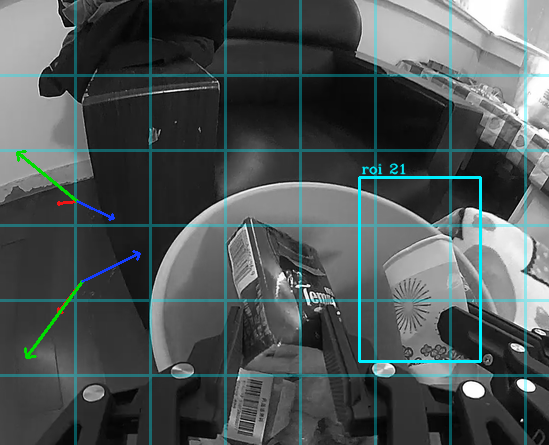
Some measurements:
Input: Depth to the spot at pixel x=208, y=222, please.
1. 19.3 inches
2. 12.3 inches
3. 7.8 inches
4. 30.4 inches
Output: 3
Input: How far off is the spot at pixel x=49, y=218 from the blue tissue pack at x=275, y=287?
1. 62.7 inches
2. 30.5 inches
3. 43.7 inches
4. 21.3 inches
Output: 3
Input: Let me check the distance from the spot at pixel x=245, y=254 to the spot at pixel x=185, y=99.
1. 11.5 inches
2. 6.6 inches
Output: 1
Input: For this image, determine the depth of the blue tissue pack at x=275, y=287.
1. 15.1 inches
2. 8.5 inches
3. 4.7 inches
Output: 3
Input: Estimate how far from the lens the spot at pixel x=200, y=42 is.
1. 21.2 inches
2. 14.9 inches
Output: 1
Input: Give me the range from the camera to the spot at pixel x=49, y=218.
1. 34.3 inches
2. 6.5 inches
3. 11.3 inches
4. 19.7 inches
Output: 1
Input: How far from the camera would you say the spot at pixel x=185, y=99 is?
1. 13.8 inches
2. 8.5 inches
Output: 1
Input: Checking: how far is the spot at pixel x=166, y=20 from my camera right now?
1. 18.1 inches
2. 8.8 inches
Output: 1
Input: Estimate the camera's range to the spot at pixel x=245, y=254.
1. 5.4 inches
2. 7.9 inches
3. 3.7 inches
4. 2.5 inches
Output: 1
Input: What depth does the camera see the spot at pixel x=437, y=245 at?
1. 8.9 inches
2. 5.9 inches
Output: 2
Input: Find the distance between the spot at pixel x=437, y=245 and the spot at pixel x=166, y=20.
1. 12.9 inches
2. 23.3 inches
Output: 2
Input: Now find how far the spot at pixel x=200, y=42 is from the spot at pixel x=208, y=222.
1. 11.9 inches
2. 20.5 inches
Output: 2
